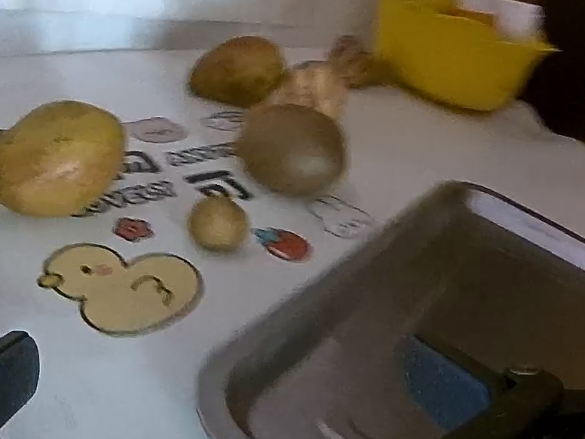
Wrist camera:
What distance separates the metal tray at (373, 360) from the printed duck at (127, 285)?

Around 11 cm.

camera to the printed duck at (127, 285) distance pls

Around 24 cm.

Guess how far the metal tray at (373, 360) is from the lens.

Around 24 cm.

